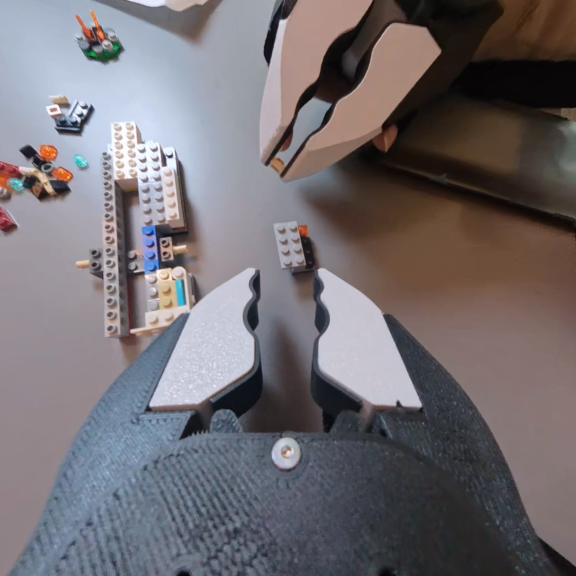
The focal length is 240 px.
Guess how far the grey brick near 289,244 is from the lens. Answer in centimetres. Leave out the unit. 16.0
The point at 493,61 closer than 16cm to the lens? no
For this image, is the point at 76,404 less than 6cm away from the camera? no
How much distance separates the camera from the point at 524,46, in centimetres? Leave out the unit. 19.9
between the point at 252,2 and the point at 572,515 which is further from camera point at 252,2
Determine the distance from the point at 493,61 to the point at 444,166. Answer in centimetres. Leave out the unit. 12.9
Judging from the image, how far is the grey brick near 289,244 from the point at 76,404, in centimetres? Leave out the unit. 15.4
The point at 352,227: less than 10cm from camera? no
